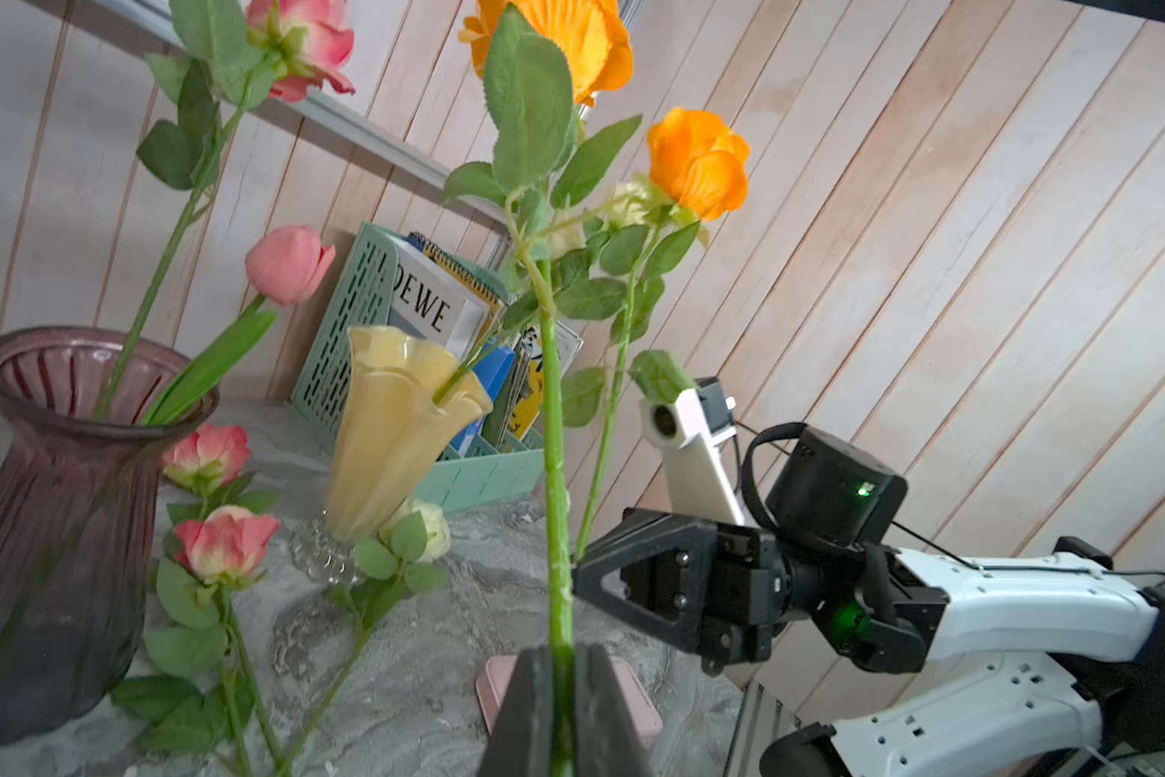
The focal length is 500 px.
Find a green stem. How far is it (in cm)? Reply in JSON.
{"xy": [292, 750], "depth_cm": 35.5}
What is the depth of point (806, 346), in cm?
74.2
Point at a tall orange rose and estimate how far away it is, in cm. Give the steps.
Position in the image: (696, 151)
Edge pixels: (656, 124), (745, 199)
Size in the image = sqrt((745 - 656)^2 + (199 - 124)^2) = 116 px
Physical size: about 6.8 cm
Depth = focal length * physical size / size in the image = 500 * 6.8 / 116 = 29.3 cm
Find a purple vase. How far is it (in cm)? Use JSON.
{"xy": [28, 635], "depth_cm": 26.9}
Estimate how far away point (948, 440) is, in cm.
66.4
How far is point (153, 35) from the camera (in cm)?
45.9
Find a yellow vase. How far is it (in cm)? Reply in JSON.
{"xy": [397, 432], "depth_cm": 44.7}
